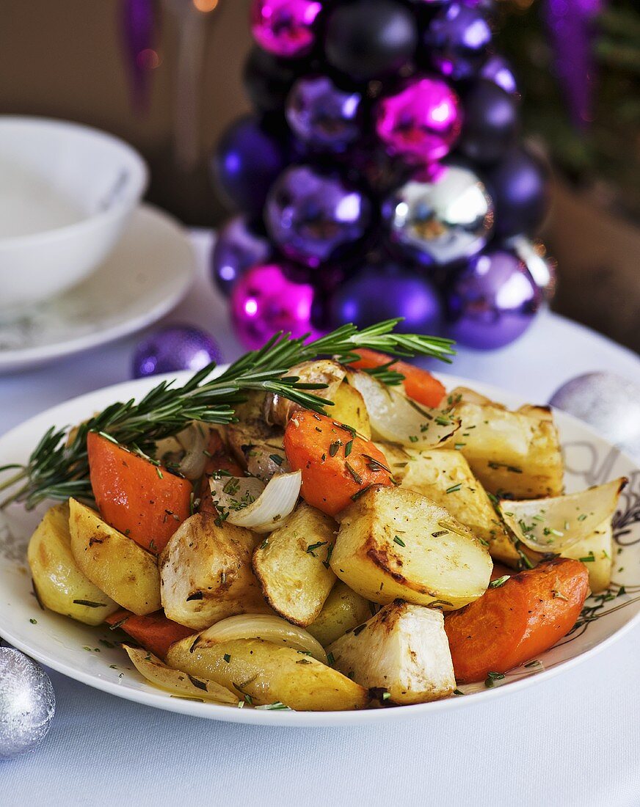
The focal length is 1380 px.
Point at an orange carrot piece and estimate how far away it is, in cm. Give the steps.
Position in the image: (517, 619)
Edge pixels: (454, 661), (586, 572)
Size in pixels = √((586 - 454)² + (661 - 572)²) = 159 px
True size ≈ 6.3 cm
Depth = focal length · true size / size in pixels = 1380 · 6.3 / 159 = 54.7 cm
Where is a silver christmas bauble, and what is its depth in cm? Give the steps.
Position in the image: (440, 216)
Edge pixels: (389, 231), (492, 202)
Size in pixels = √((492 - 389)² + (231 - 202)²) = 107 px
True size ≈ 5.8 cm
Depth = focal length · true size / size in pixels = 1380 · 5.8 / 107 = 74.8 cm
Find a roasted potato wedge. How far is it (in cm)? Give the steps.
Position in the image: (268, 674)
Edge pixels: (169, 650), (367, 698)
Size in pixels = √((367 - 169)² + (698 - 650)²) = 204 px
True size ≈ 7.7 cm
Depth = focal length · true size / size in pixels = 1380 · 7.7 / 204 = 52.1 cm
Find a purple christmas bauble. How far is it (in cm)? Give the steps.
Position in the image: (387, 299)
Edge pixels: (333, 296), (440, 304)
Size in pixels = √((440 - 333)² + (304 - 296)²) = 107 px
True size ≈ 5.8 cm
Depth = focal length · true size / size in pixels = 1380 · 5.8 / 107 = 74.8 cm
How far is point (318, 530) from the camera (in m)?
0.552
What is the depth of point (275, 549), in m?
0.539
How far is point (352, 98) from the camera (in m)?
0.744
